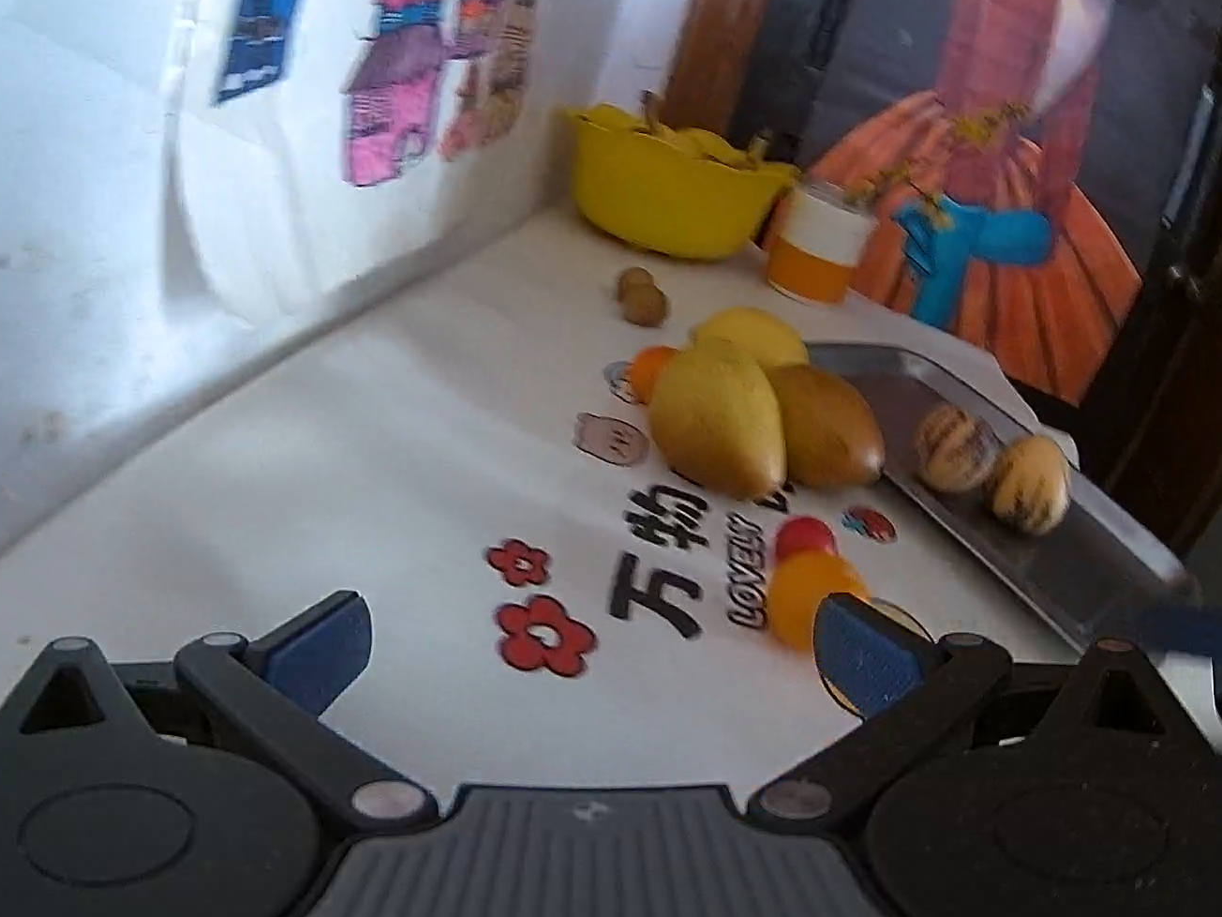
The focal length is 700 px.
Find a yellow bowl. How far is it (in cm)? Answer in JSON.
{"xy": [672, 192], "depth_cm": 51.4}
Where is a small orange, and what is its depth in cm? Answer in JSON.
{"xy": [808, 577], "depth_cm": 20.9}
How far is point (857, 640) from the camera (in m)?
0.117
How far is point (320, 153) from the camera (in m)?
0.233
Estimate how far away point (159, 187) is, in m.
0.163
